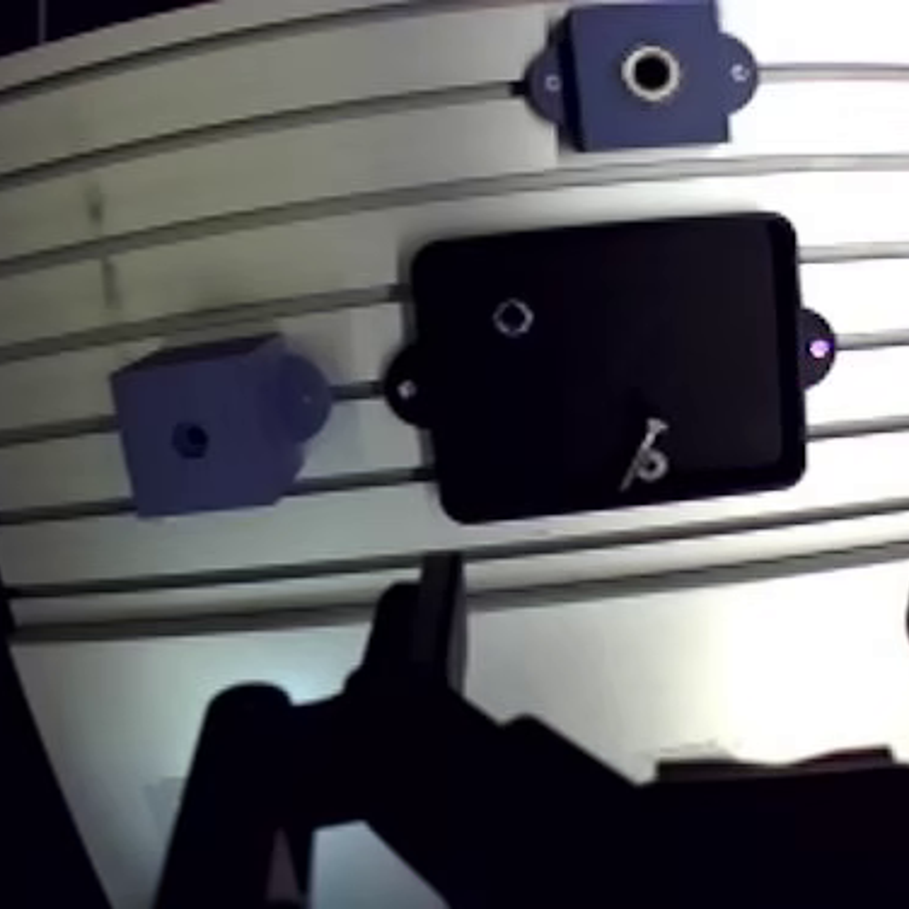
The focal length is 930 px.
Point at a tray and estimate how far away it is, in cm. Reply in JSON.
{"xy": [719, 264], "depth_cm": 47.1}
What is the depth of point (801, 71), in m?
0.455
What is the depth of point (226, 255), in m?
0.472
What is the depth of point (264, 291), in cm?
47.8
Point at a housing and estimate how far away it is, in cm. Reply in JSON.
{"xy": [593, 78], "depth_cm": 42.8}
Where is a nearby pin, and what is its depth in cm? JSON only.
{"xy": [646, 453], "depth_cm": 49.5}
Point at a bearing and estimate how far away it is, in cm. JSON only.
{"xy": [516, 317], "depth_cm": 47.4}
